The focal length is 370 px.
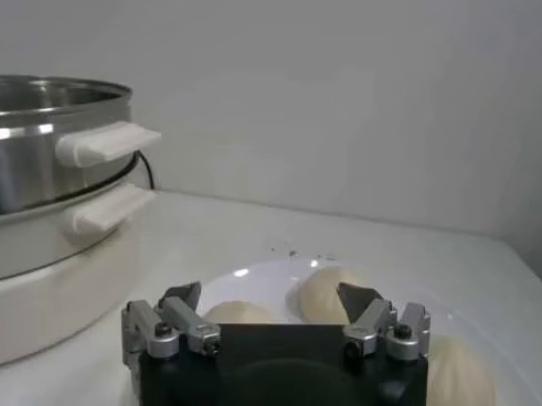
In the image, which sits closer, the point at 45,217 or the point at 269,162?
the point at 45,217

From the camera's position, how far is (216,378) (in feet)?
0.42

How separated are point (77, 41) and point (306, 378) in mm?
716

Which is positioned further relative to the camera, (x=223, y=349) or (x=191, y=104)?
(x=191, y=104)

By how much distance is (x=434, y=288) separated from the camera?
1.540 ft

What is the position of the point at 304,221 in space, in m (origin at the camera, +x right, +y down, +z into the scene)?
(0.055, 0.031, 0.622)

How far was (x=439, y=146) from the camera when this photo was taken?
0.59 metres

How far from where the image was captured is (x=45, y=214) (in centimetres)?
27.8

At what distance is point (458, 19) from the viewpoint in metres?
0.52

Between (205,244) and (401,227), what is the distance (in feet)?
1.08

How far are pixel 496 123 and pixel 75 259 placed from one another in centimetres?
58.9

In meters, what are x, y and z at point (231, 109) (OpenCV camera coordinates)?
(-0.069, -0.160, 0.629)

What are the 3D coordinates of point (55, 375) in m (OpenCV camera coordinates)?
(-0.185, 0.148, 0.301)

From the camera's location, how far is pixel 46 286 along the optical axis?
0.30 meters

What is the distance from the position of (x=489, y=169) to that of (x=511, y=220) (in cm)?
9.8

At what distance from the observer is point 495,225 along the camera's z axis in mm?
619

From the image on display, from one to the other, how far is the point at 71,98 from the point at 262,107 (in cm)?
29.1

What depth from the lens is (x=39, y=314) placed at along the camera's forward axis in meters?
0.30

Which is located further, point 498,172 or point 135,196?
point 498,172

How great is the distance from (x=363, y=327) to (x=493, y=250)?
1.701 ft

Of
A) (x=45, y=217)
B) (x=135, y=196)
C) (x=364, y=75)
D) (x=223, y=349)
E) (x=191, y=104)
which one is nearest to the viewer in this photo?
(x=223, y=349)

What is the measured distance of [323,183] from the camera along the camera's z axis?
0.65 meters

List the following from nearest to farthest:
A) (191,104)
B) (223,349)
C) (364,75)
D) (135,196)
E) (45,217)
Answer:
(223,349) < (45,217) < (135,196) < (364,75) < (191,104)
